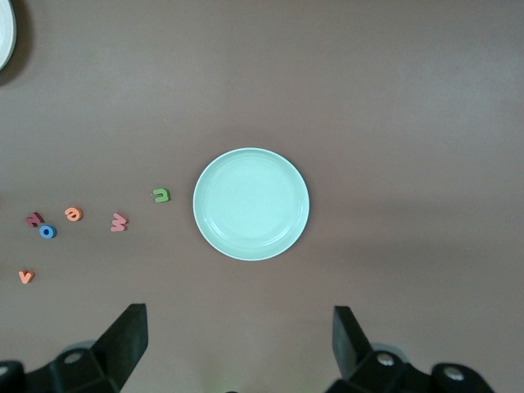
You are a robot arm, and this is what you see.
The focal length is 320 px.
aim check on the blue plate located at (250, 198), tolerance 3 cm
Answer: yes
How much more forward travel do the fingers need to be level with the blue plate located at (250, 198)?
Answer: 15.7 in
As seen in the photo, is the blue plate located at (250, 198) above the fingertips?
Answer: yes
